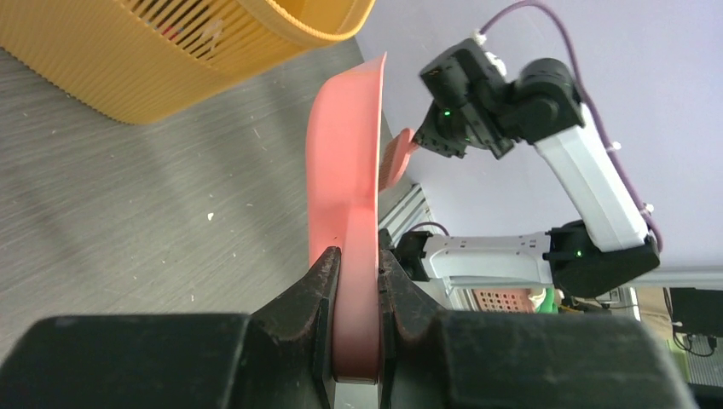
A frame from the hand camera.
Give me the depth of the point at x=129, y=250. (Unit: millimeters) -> 404
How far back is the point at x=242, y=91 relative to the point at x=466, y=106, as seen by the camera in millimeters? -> 138
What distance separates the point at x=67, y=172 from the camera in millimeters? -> 369
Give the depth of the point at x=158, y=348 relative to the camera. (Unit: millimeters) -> 32
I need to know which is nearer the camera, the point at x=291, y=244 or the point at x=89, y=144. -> point at x=89, y=144
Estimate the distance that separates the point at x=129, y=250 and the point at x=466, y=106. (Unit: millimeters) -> 409
